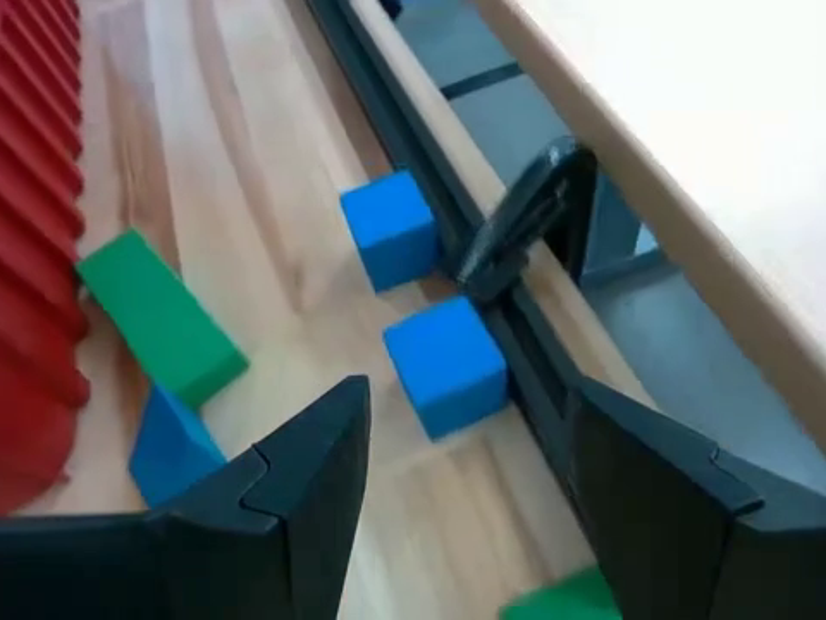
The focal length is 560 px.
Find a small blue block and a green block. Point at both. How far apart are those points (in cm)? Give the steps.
Small blue block: at (448, 359), depth ~ 17.3 cm
Green block: at (186, 353), depth ~ 20.6 cm
Difference across the image ~ 9.6 cm
Depth difference = 20.6 - 17.3 = 3.3 cm
Total distance = sqrt(difference across the image**2 + depth difference**2) = sqrt(9.6**2 + 3.3**2) = 10.2 cm
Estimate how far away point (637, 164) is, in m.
0.20
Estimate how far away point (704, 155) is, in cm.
19.6
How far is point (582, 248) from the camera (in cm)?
21.2
